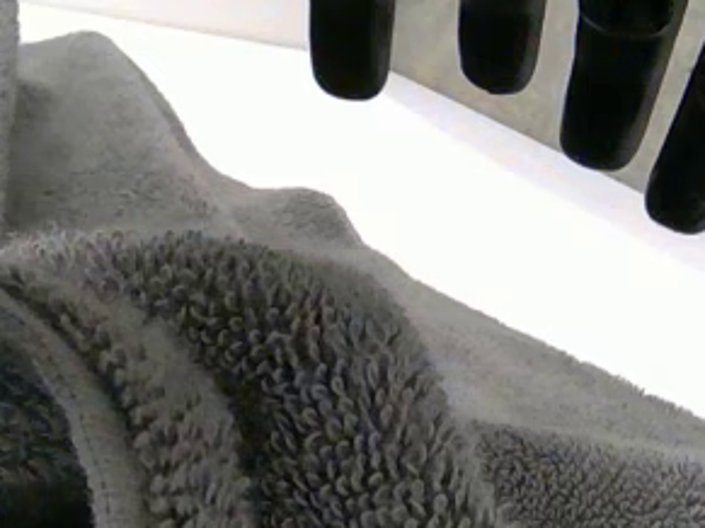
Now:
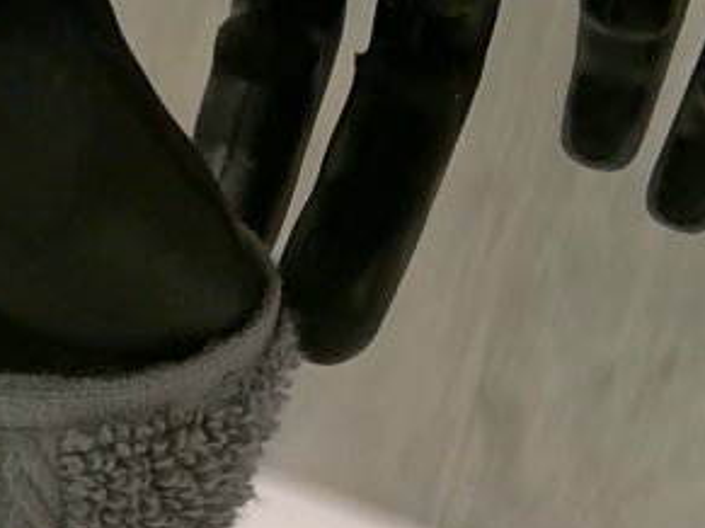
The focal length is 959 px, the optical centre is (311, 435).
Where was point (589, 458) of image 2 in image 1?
out of view
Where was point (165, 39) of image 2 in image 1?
out of view
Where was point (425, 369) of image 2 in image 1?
out of view
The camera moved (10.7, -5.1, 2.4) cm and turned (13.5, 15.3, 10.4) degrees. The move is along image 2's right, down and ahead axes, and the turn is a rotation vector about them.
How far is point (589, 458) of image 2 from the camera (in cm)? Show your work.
In image 1: out of view, so can't triangulate
Depth ≈ 65.1 cm
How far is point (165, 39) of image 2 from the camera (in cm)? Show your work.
In image 1: out of view, so can't triangulate
Depth ≈ 82.9 cm
